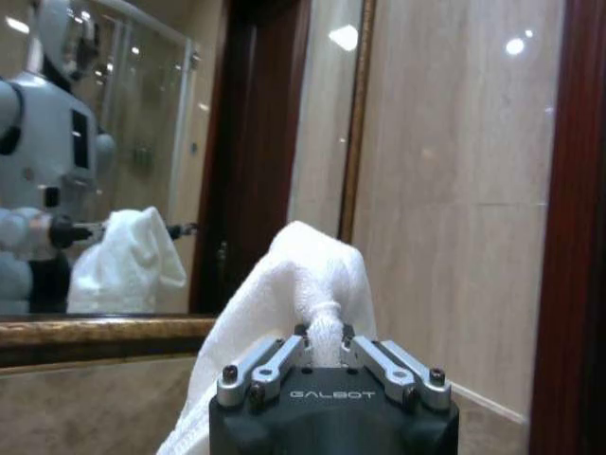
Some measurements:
Please tell me the depth of pixel (502, 156) as seen from the camera. [inches] Roughly is fine.
=> ~24 inches
Could you estimate how far pixel (211, 142) is from the camera (inches)? Roughly is fine.
=> ~63 inches
how far away is pixel (145, 392) from the camera in this shot
[inches] Roughly is fine.
=> ~18 inches
